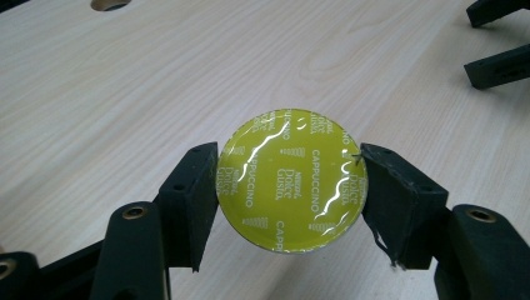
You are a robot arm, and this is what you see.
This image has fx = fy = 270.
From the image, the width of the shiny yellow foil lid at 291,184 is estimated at 47 millimeters.
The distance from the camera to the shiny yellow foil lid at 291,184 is 83 millimeters.
